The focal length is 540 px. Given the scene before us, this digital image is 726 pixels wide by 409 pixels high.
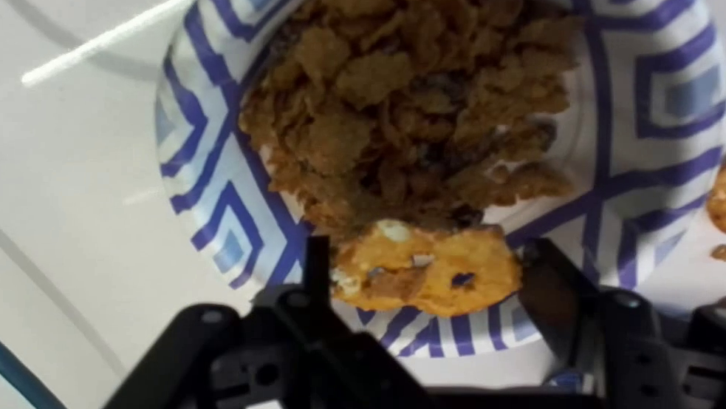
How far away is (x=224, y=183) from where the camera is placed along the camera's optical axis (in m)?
0.16

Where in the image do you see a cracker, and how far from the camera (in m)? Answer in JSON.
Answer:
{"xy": [488, 261], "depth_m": 0.156}

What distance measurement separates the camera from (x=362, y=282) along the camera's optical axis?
15.7cm

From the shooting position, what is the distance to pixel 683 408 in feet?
0.28

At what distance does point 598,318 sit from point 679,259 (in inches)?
4.27

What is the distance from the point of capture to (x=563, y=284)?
13.9 cm

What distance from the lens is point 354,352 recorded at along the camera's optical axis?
96mm

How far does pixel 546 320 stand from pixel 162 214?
0.15 meters

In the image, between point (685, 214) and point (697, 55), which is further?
point (685, 214)

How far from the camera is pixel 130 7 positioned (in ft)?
0.55

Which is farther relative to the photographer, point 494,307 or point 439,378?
point 439,378

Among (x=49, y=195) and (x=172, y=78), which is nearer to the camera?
(x=172, y=78)

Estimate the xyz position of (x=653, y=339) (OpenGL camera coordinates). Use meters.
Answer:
(0.054, -0.025, -0.105)

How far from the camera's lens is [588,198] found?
17.7 centimetres

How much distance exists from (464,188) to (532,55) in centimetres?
4.6

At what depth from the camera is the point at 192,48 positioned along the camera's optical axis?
0.13m

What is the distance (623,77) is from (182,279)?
190 millimetres

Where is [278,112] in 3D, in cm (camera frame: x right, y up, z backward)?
(-2.6, 2.8, -16.1)
